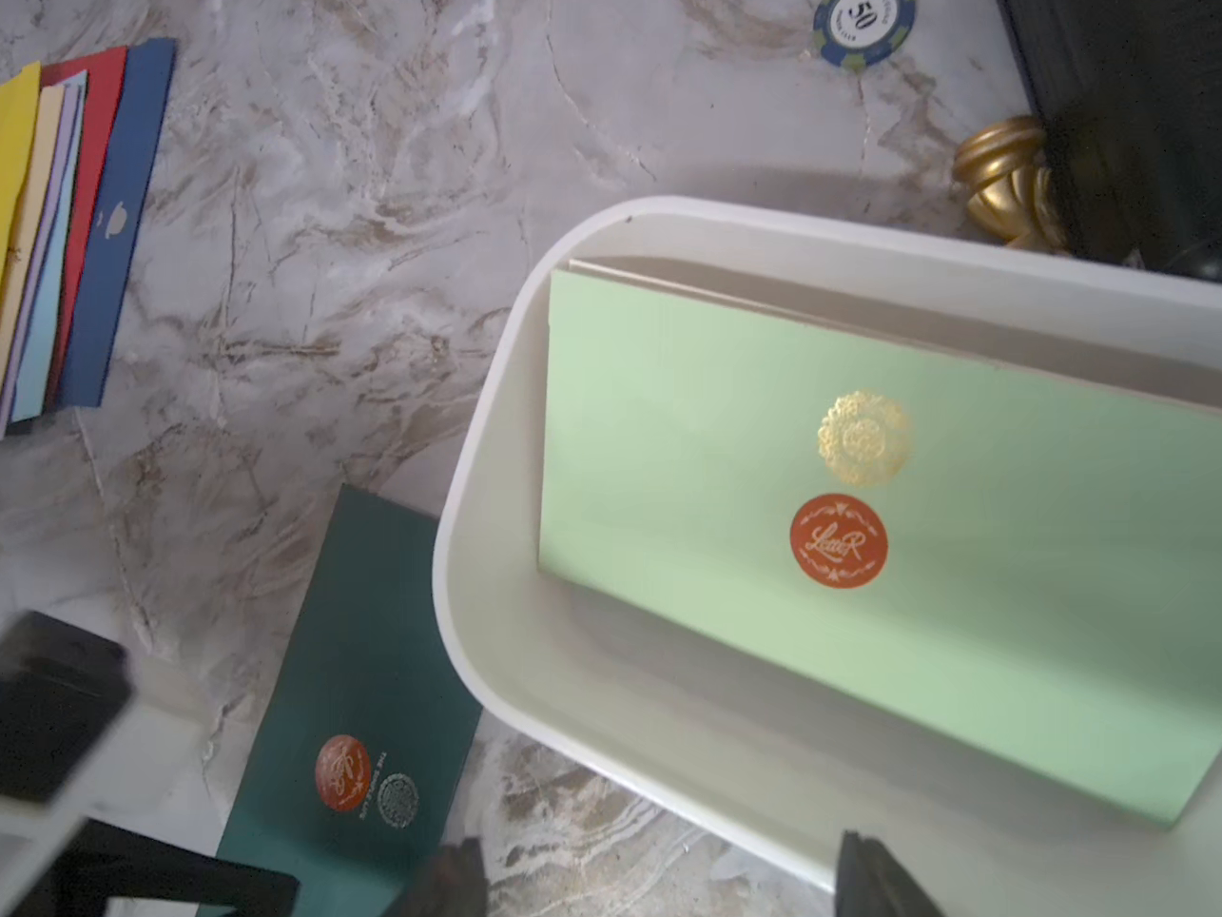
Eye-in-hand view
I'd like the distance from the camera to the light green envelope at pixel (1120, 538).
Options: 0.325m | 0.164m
0.164m
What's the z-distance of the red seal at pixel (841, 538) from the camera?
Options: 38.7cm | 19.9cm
19.9cm
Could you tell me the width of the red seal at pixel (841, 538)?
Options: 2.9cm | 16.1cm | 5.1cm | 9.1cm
2.9cm
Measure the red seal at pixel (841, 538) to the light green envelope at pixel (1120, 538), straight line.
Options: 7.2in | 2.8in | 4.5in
2.8in
